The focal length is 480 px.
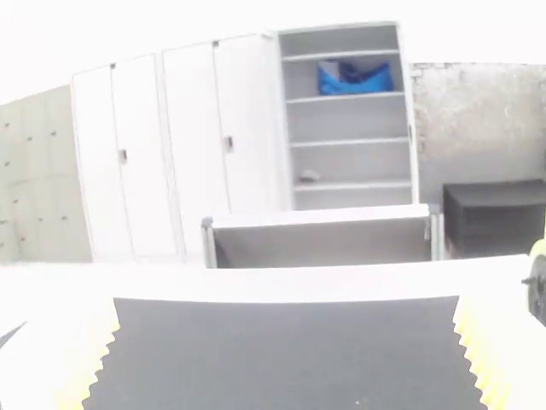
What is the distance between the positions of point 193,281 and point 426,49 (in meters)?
3.392

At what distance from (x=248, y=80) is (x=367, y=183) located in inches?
50.52

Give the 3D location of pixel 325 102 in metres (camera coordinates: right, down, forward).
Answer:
(0.388, -0.931, 3.866)

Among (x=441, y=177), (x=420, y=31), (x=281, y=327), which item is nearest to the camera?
(x=281, y=327)

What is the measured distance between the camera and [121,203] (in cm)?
417.2

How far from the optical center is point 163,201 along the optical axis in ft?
13.318

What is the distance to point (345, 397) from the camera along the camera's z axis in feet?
1.914

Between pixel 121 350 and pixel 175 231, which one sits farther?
pixel 175 231

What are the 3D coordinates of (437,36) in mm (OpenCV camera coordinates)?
(1397, -1569, 3680)

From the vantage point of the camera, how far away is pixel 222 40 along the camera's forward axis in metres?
3.619

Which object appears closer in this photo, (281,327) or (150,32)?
(281,327)

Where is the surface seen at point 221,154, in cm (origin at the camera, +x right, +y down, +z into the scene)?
(-47.3, -48.9, 383.7)

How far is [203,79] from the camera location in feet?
12.232

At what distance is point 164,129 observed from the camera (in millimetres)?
3904

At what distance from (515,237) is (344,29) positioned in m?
2.157

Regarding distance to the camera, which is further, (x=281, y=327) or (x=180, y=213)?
(x=180, y=213)

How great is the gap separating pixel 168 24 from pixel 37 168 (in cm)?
202.1

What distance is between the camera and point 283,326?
2.734 ft

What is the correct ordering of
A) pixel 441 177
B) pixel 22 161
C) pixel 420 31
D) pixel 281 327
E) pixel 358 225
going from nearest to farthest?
pixel 281 327 < pixel 358 225 < pixel 420 31 < pixel 441 177 < pixel 22 161

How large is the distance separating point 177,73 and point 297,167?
1.335 m

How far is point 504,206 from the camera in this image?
2.891 m

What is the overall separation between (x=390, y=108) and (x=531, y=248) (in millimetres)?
1658

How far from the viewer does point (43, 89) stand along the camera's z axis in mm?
4237
